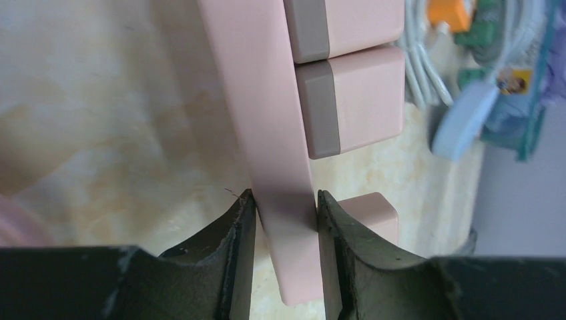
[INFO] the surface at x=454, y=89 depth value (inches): 16.6
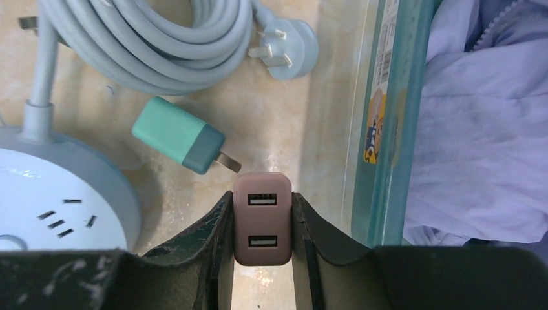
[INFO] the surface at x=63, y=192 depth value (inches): 5.1
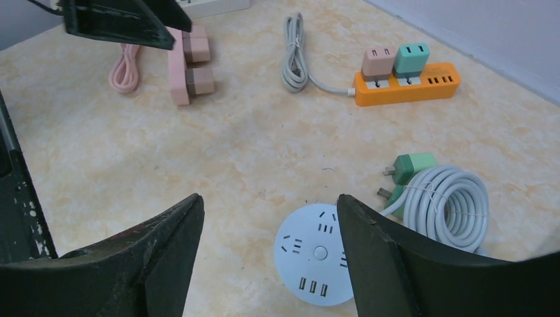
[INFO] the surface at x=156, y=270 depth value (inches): 3.5
